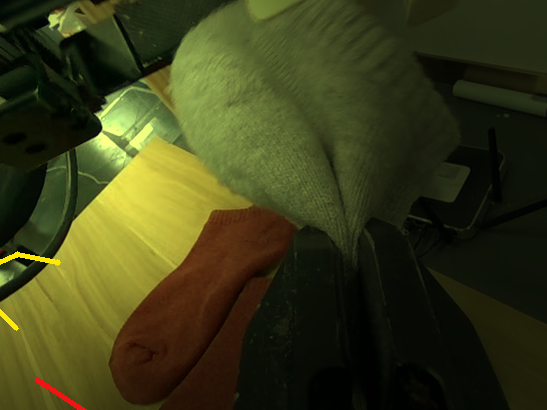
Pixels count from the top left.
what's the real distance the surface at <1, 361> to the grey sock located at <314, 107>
~17.6 inches
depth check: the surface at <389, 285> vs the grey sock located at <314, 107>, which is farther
the grey sock located at <314, 107>
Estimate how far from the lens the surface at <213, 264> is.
~14.1 inches
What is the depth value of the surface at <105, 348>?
~14.5 inches
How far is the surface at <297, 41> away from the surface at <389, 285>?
~2.8 inches
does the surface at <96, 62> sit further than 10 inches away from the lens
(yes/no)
no
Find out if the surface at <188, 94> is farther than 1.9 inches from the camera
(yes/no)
yes
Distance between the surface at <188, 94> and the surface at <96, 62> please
~2.3 inches
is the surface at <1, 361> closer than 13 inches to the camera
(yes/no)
no
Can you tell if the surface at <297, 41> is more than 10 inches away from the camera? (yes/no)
no
